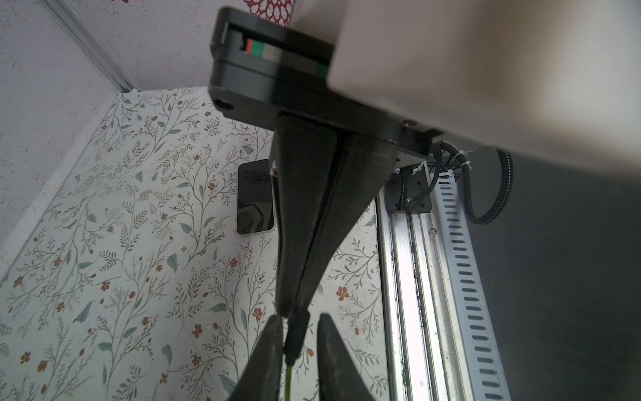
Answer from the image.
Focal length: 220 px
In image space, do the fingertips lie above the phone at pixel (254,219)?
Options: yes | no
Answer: no
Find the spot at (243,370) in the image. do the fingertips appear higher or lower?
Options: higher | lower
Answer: higher
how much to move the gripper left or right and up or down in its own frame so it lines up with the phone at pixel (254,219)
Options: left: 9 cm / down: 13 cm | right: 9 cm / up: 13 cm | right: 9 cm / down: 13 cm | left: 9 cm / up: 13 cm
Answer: left: 9 cm / down: 13 cm
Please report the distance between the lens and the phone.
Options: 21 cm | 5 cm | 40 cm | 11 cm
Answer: 40 cm
